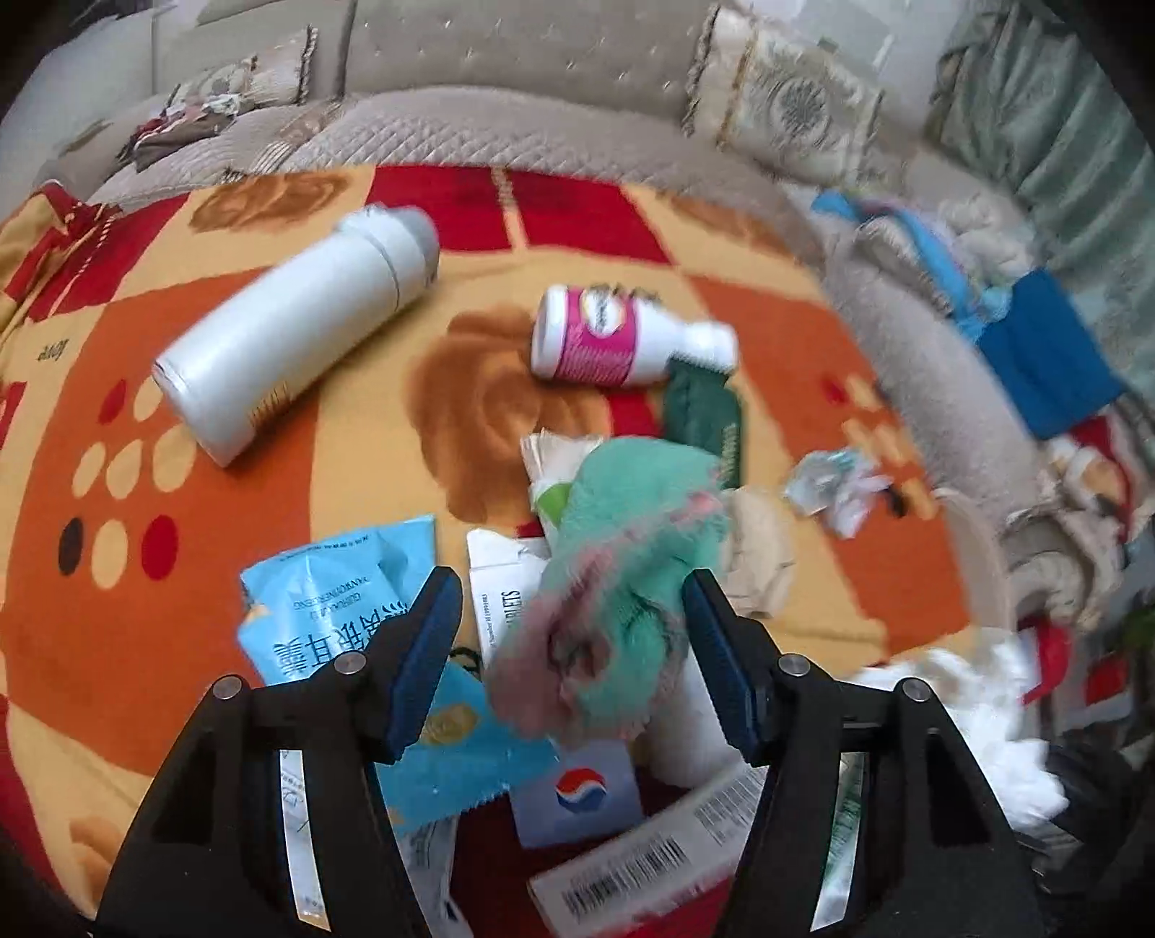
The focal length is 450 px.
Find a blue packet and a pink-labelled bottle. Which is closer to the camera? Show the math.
Blue packet: pixel (339, 578), depth ≈ 13.5 cm
Pink-labelled bottle: pixel (613, 334), depth ≈ 20.9 cm
Compare the depths: 13.5 < 20.9
Answer: blue packet
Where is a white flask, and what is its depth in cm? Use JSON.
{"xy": [289, 332], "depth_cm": 16.3}
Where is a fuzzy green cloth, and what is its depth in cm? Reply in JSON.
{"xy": [628, 571], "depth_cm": 9.9}
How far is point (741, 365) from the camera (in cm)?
28.5
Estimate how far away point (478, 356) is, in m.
0.238
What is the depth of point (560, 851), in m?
0.115
